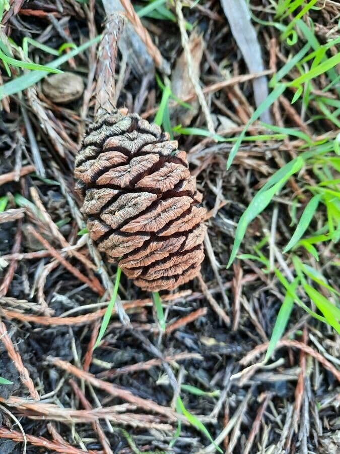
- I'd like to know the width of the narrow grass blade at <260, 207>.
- 0.5 centimeters
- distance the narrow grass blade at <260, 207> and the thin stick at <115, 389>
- 7.5 centimeters
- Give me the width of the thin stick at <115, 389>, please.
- 0.3 centimeters
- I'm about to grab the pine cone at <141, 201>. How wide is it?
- 3.3 centimeters
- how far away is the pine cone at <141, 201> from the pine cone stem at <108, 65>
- 4.6 centimeters
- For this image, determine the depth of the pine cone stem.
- 17.1 centimeters
